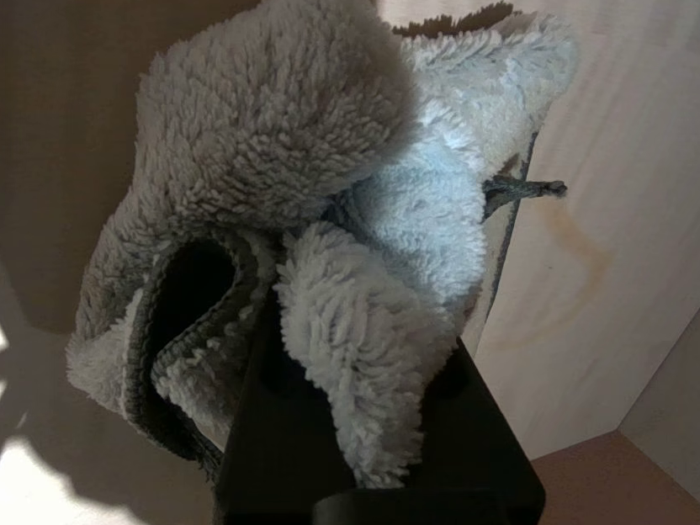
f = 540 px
Q1. What's the range from the camera to the surface at (83, 515)?
A1. Around 15.3 cm.

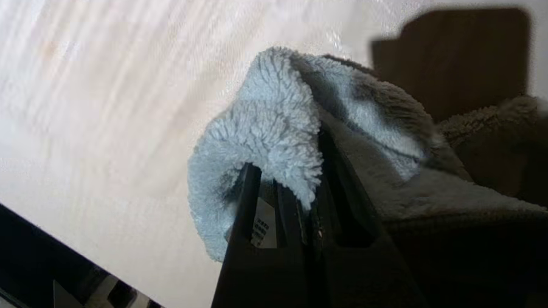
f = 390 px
Q2. What's the range from the camera to the surface at (355, 29)?
A2. Around 18.7 cm.

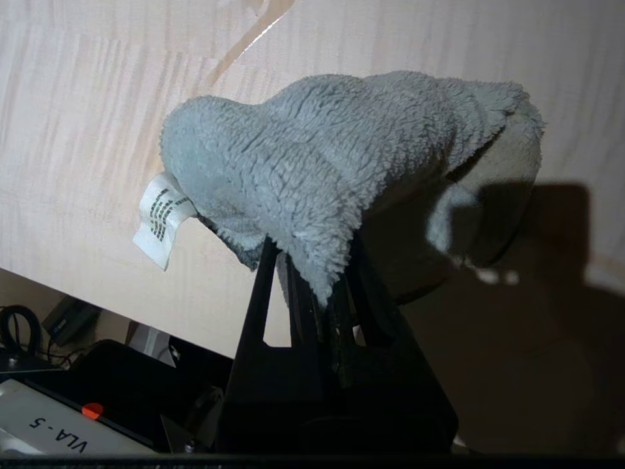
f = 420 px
Q3. What's the range from the camera to the surface at (611, 210)?
A3. Around 24.3 cm.

